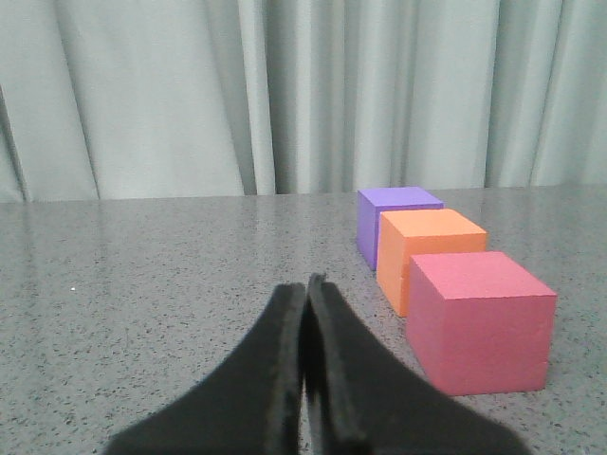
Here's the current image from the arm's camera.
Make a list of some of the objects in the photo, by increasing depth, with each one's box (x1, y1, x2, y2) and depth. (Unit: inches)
- red cube: [406, 251, 557, 395]; 9.4 in
- orange cube: [377, 209, 487, 317]; 12.4 in
- purple cube: [357, 187, 444, 270]; 15.9 in
- white curtain: [0, 0, 607, 202]; 24.3 in

